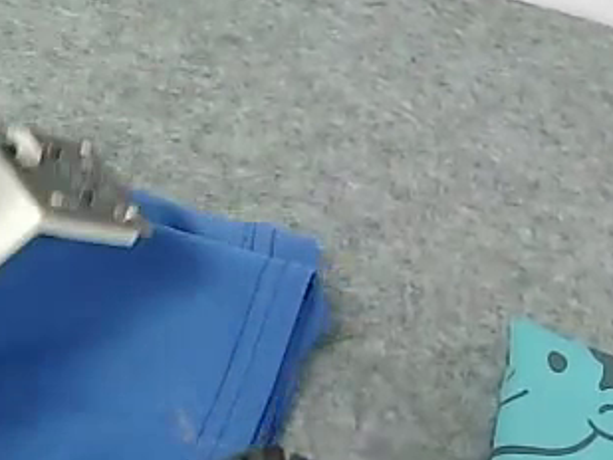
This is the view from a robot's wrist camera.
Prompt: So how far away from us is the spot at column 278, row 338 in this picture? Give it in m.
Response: 0.338 m

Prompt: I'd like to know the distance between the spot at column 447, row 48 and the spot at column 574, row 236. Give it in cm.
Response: 13.6 cm

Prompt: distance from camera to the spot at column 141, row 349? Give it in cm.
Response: 32.6 cm

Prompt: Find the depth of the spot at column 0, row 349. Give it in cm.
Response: 31.6 cm

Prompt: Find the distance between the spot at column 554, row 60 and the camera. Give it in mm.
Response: 531 mm

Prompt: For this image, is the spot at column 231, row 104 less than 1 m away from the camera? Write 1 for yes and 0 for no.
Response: 1

